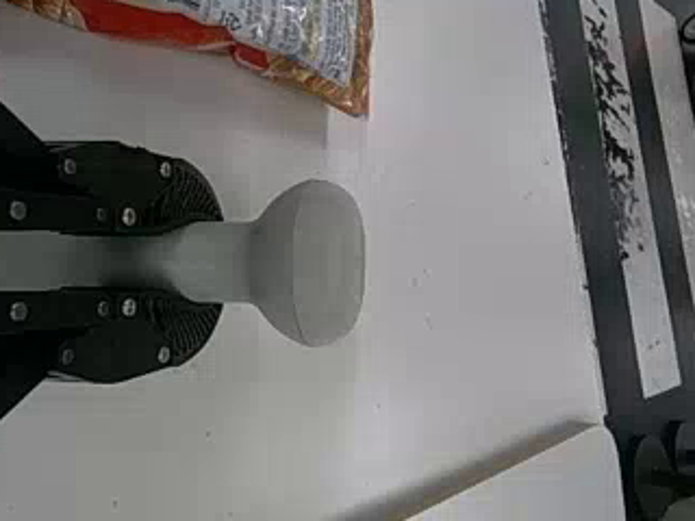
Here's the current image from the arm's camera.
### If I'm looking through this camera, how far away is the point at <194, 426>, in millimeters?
About 236 mm.

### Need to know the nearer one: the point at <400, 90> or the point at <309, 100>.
It's the point at <309, 100>.

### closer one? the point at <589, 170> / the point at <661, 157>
The closer one is the point at <589, 170>.

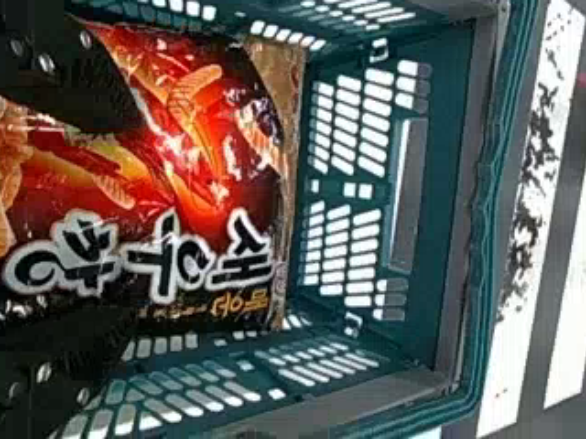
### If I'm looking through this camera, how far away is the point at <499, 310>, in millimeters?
About 2037 mm.

